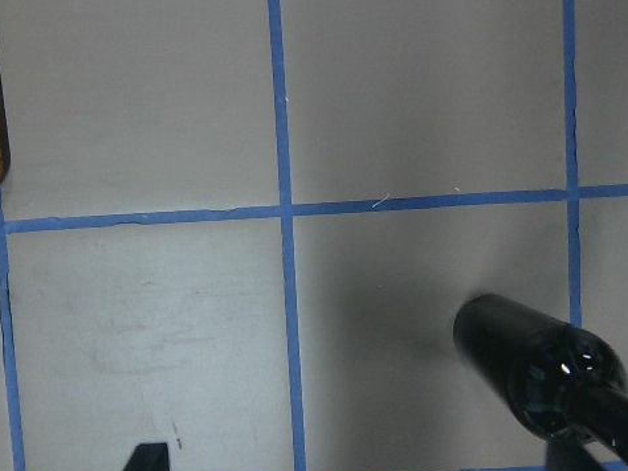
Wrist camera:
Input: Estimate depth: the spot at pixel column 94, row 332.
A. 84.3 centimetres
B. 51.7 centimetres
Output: B.
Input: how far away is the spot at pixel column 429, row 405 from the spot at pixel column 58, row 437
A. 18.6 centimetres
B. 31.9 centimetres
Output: B.
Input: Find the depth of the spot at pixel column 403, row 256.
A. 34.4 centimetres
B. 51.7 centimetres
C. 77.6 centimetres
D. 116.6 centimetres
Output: B.
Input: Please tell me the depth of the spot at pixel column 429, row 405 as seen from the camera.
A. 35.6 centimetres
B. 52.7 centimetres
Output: B.
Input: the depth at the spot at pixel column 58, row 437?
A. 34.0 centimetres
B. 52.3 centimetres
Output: B.
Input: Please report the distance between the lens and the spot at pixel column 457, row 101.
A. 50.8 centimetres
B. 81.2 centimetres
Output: A.
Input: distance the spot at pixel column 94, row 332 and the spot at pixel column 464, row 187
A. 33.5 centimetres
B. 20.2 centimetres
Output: A.
